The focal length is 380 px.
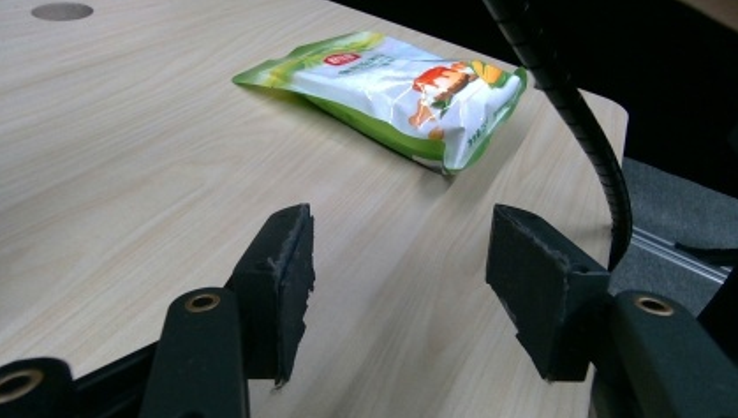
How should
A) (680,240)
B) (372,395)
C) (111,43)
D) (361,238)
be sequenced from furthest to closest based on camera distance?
(680,240) → (111,43) → (361,238) → (372,395)

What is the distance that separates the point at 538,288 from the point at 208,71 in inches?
12.92

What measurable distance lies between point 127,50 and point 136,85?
2.53 inches

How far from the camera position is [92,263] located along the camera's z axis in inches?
7.25

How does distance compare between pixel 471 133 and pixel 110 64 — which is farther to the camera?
pixel 110 64

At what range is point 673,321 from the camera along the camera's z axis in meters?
0.063

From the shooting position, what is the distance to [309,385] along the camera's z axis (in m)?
0.158

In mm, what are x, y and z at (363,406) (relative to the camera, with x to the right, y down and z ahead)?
(-2, 81, 155)

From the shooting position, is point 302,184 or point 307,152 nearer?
point 302,184

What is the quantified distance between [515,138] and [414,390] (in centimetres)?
22.7

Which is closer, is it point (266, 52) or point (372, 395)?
point (372, 395)

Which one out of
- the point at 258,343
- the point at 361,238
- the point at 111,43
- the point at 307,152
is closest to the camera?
the point at 258,343

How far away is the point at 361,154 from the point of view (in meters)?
0.272

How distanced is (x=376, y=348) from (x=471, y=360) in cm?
4.4

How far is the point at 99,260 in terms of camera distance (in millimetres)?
186

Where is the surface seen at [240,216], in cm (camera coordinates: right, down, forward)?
(-7.3, 0.4, 21.8)

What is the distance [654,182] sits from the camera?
4.710 feet

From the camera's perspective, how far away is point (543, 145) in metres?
0.313

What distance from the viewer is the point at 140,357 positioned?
63mm

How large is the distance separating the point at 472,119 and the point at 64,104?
11.22 inches

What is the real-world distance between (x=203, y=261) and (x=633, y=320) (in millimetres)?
183

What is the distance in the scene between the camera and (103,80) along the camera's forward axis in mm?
295

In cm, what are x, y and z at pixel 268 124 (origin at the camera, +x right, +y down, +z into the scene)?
(-7.4, -6.3, 28.3)
